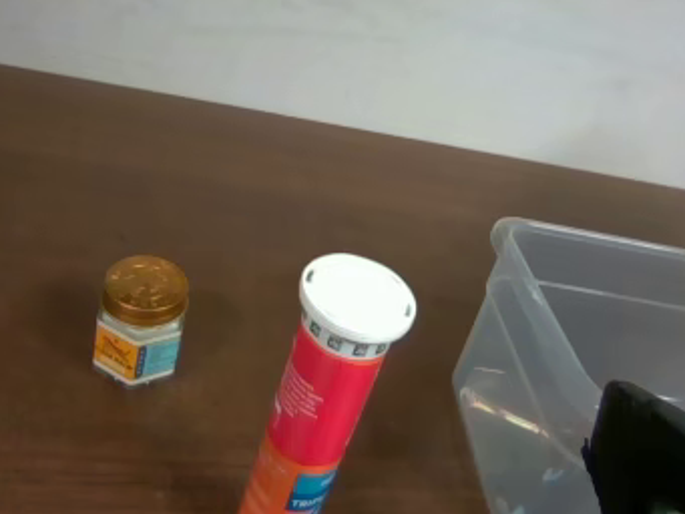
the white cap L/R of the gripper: Right
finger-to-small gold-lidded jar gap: 21.4 cm
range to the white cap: 18.0 cm
